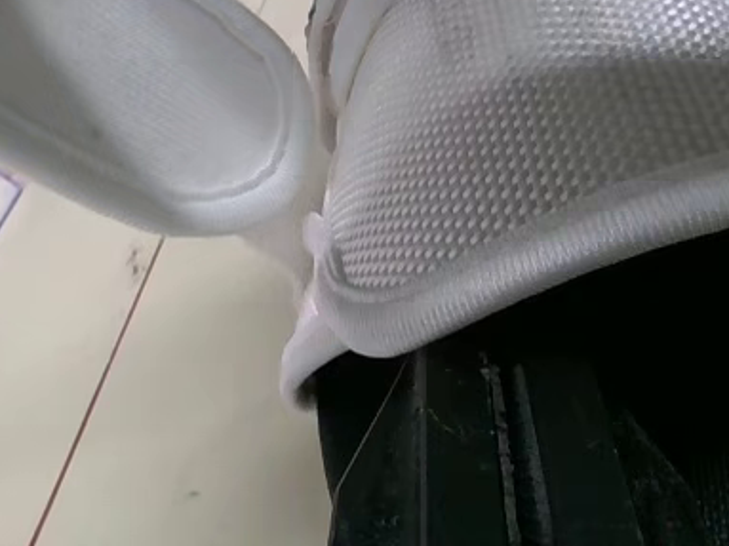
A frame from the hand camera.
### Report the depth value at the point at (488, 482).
Measured from the camera, the point at (488, 482) is 6.0 centimeters away.

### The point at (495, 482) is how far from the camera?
From the viewpoint of this photo, the point at (495, 482) is 6.0 centimeters away.

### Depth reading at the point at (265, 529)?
The point at (265, 529) appears at a camera distance of 15.5 centimeters.

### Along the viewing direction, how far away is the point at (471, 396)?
Measured from the camera, the point at (471, 396) is 6.7 centimeters away.

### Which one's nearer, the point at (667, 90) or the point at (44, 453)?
Of the point at (667, 90) and the point at (44, 453), the one in front from the camera's view is the point at (667, 90).

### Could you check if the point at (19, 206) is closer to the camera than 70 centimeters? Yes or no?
yes

